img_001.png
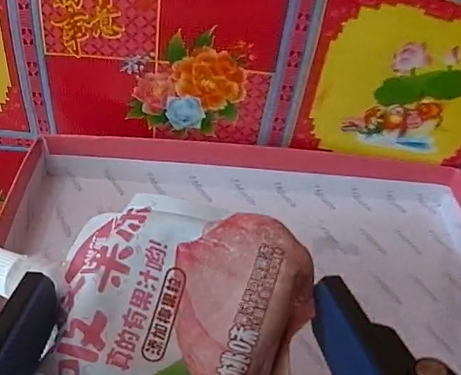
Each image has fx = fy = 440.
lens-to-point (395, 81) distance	23 cm
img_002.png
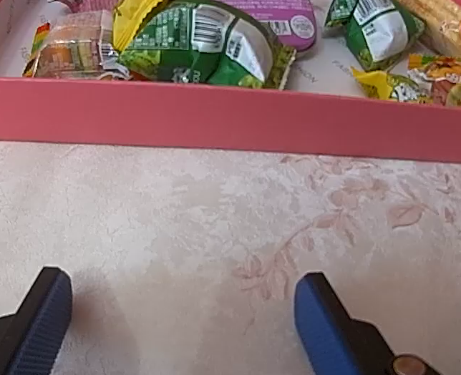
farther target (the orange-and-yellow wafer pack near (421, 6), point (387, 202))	the orange-and-yellow wafer pack near (421, 6)
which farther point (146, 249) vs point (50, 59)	point (50, 59)
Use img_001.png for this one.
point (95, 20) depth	21 cm
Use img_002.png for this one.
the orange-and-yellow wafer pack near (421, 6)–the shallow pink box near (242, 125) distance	14 cm
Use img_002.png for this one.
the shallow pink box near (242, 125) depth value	15 cm
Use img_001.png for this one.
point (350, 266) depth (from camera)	25 cm
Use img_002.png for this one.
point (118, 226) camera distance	14 cm
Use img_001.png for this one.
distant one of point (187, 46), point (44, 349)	point (187, 46)
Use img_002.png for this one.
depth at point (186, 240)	14 cm
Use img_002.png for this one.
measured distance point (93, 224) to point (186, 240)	3 cm
